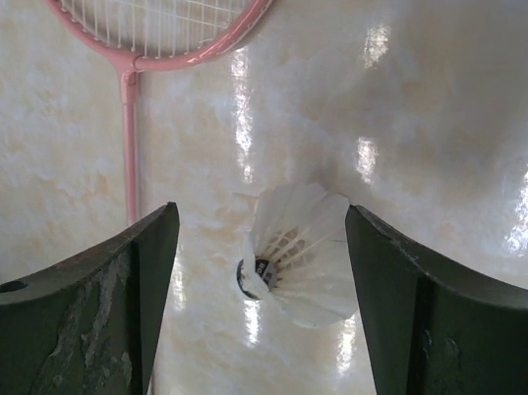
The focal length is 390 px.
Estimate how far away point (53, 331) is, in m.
0.061
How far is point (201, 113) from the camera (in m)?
0.218
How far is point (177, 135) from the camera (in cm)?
23.3
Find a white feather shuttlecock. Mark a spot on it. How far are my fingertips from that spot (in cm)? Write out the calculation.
Where the fingertips would meet: pixel (262, 214), depth ≈ 14.9 cm
White feather shuttlecock: pixel (295, 266), depth ≈ 17.3 cm
Forward = object depth - fingertip depth = 17.3 - 14.9 = 2.4 cm
Right of the fingertips ≈ 1.4 cm
Down from the fingertips ≈ 2.7 cm
Total distance = sqrt(forward^2 + right^2 + down^2) = sqrt(2.4^2 + 1.4^2 + 2.7^2) = 3.9 cm
